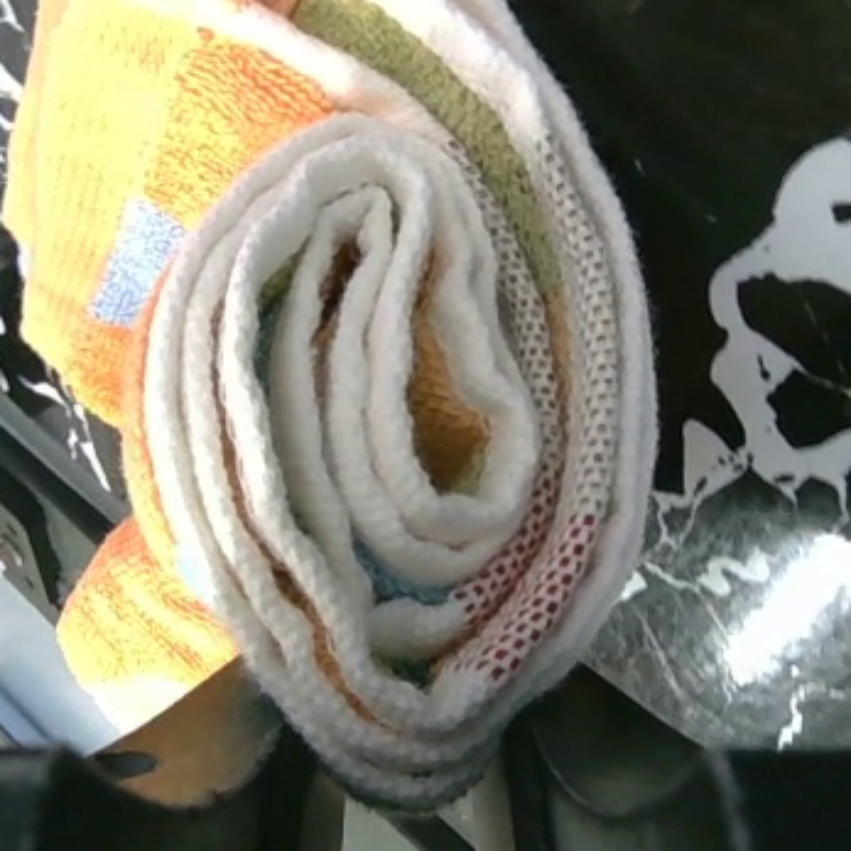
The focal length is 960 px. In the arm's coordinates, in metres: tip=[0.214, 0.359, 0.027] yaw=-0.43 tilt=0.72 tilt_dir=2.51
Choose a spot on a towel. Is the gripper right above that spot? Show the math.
Towel: at (315, 214)
Going straight down, the gripper lands at: (485, 512)
Error right in the image ≈ 0.002 m
Error up in the image ≈ 0.069 m
Image right, in the arm's axes = (cos(yaw), sin(yaw)) = (cos(-0.43), sin(-0.43)) = (0.909, -0.417)
Image up, in the arm's axes = (-sin(yaw), cos(yaw)) = (0.417, 0.909)
Move = error right × image right + error up × image up = 0.002 × (0.909, -0.417) + 0.069 × (0.417, 0.909) = (0.031, 0.062) m
Target = tip + move = (0.214, 0.359) + (0.031, 0.062) = (0.245, 0.421) m
Distance to move = √(0.031² + 0.062²) = 0.069 m
Lined up (within 0.02 m)? 0.069 ≥ 0.02, so no
